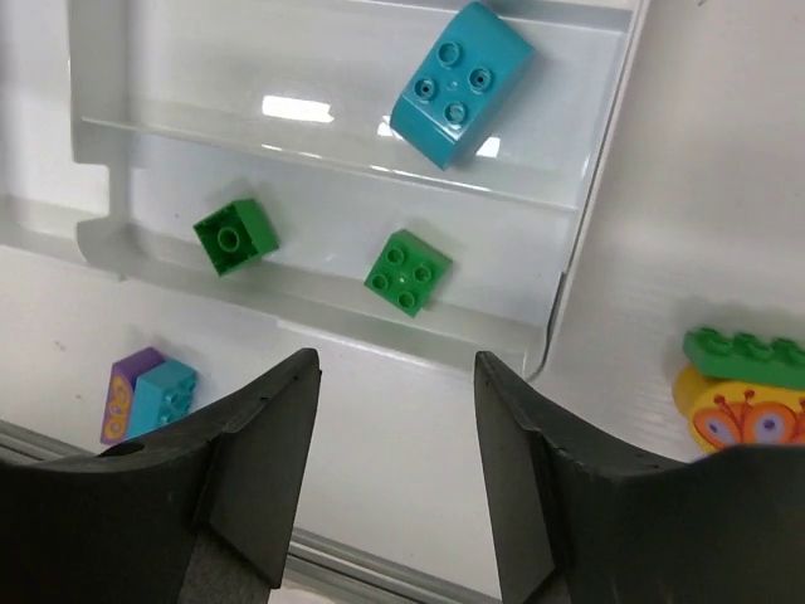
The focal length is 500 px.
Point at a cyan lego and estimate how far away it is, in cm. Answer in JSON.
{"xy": [479, 59], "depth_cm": 19.4}
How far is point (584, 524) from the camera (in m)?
0.054
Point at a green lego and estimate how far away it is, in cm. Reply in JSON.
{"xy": [409, 269], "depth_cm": 24.5}
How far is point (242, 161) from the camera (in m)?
0.275
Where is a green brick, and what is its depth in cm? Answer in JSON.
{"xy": [742, 357], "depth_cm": 21.1}
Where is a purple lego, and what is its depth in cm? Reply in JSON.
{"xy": [127, 370], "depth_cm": 30.8}
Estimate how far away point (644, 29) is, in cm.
21.2
